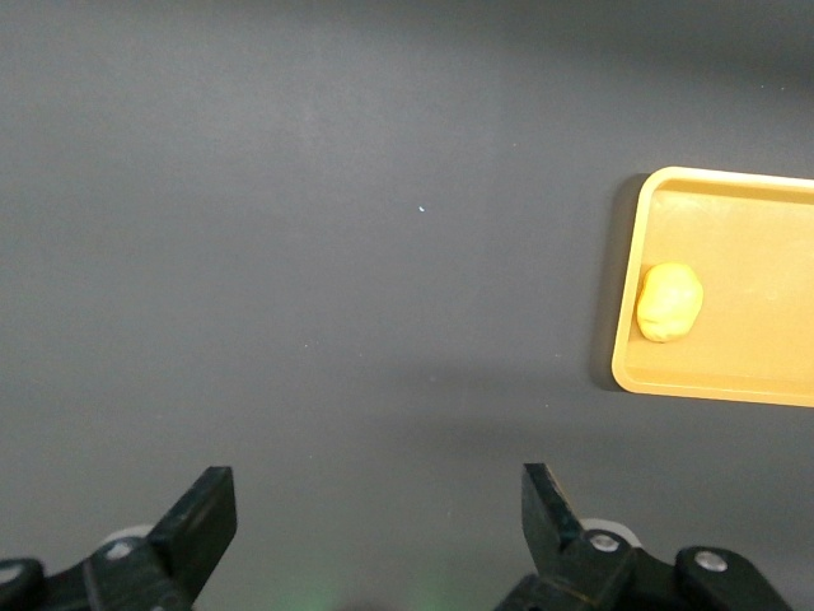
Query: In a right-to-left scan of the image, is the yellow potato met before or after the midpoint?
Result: before
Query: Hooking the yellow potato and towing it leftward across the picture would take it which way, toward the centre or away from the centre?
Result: toward the centre
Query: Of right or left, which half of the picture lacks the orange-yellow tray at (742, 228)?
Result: left
